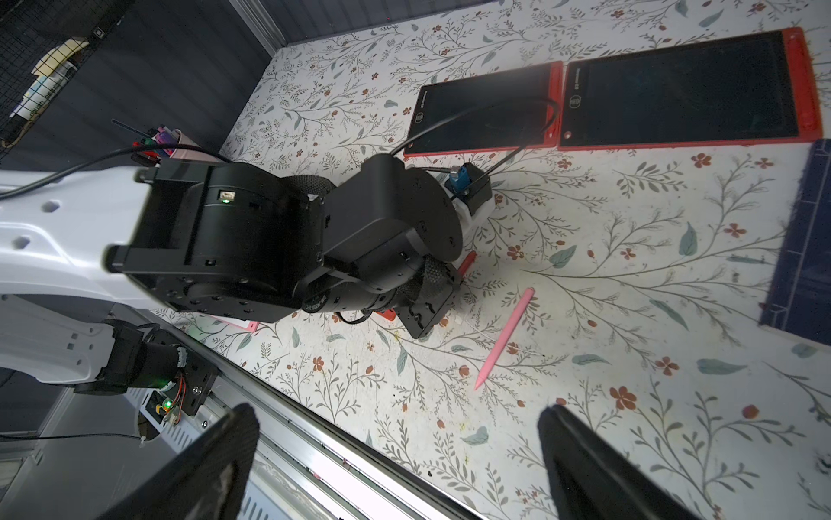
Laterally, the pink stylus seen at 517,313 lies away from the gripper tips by 12 cm right.
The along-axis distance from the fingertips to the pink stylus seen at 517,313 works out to 20 cm.
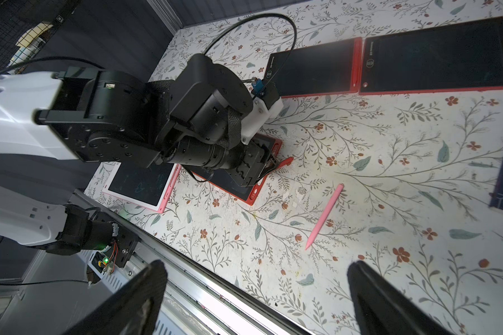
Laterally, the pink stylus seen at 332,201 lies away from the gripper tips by 12 cm right.
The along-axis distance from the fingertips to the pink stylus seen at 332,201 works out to 20 cm.
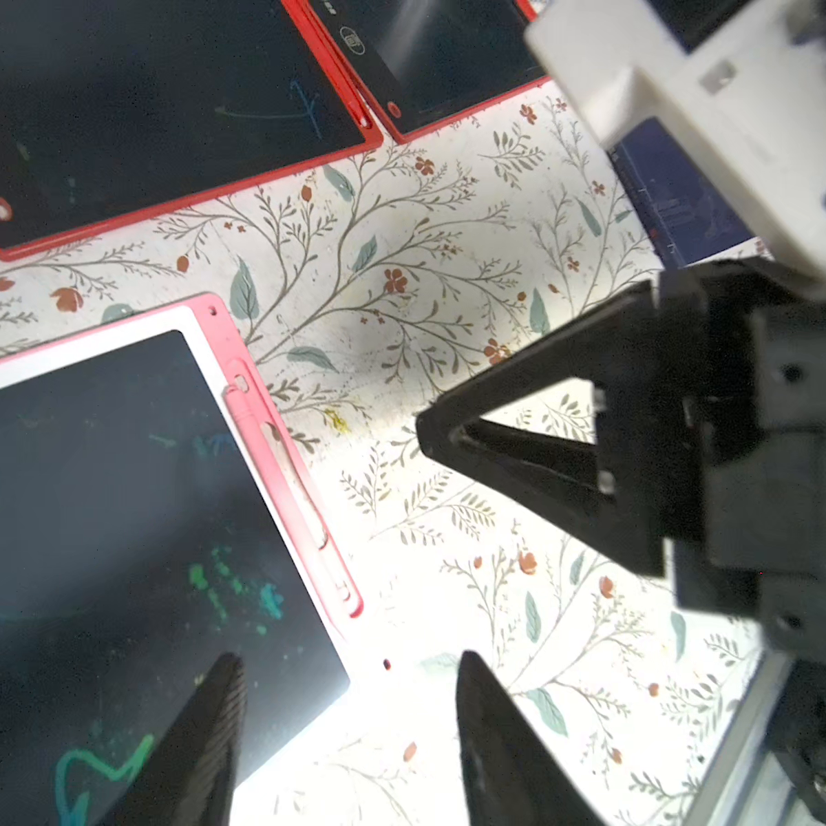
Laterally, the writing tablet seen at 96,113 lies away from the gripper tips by 12 cm left.
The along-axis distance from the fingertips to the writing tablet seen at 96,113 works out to 19 cm.
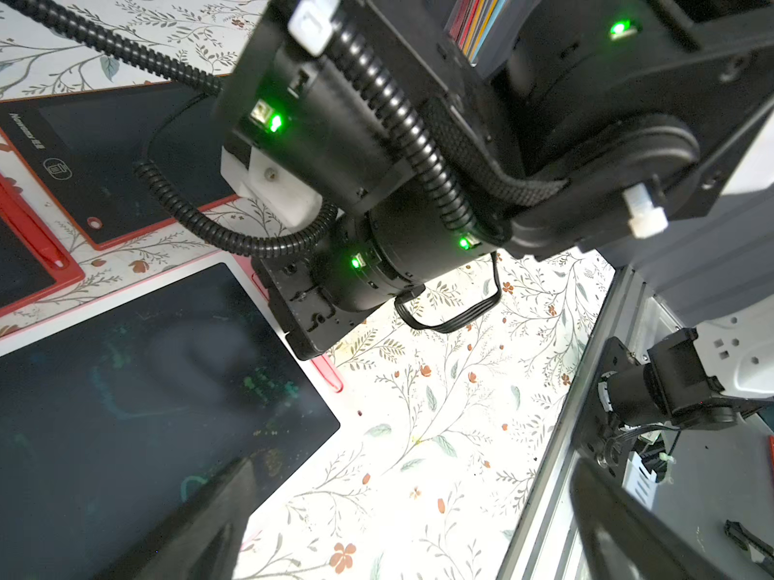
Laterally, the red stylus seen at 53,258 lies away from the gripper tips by 25 cm left.
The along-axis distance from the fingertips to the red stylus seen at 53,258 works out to 15 cm.
